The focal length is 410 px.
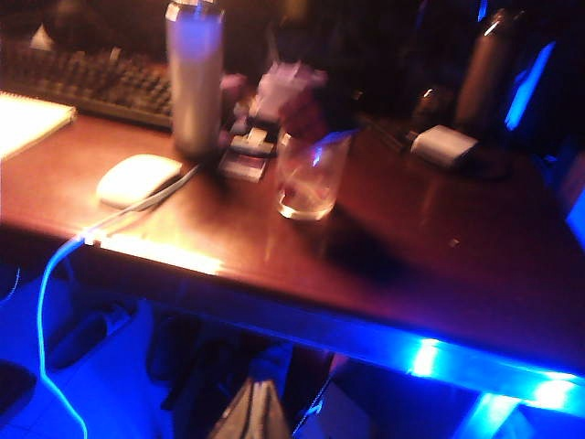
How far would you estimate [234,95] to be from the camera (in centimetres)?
74.3

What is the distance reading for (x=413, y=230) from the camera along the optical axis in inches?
19.55

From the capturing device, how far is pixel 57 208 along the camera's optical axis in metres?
0.437

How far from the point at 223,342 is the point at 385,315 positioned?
0.982 m

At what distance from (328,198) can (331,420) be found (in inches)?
23.68

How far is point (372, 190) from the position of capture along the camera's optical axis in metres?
0.567

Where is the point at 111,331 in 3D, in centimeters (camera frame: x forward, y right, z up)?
(123.8, -55.9, -32.9)

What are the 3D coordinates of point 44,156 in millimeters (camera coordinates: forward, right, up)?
(520, -319, 79)

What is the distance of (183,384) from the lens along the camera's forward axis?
114.6 centimetres

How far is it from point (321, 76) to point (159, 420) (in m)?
0.932

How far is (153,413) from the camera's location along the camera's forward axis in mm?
1086

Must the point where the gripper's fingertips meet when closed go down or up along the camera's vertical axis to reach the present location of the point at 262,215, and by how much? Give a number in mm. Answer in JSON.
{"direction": "up", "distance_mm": 44}

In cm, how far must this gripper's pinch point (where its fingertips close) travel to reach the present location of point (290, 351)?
84.7

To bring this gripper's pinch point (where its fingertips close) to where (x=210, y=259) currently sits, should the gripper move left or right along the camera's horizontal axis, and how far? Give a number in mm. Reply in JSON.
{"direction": "left", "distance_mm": 78}

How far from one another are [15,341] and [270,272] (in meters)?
1.159

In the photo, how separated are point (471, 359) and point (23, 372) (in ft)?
1.842

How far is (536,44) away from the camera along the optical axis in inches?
36.06

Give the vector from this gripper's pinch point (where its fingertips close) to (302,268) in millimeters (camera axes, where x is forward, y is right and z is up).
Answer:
(317, 11, -10)

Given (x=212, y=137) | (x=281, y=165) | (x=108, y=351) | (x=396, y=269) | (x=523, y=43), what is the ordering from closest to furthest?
1. (x=396, y=269)
2. (x=281, y=165)
3. (x=212, y=137)
4. (x=523, y=43)
5. (x=108, y=351)

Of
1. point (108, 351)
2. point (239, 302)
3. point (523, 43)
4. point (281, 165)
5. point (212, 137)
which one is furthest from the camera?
point (108, 351)

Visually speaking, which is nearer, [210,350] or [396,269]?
[396,269]

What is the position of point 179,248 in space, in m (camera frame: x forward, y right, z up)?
(0.412, -0.120, -0.028)

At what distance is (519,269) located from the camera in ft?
1.510

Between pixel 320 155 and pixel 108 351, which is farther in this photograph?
pixel 108 351

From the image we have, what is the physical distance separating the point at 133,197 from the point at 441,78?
65.1 cm

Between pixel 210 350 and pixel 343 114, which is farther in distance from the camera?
pixel 210 350

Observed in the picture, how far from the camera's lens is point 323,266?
41.8 centimetres
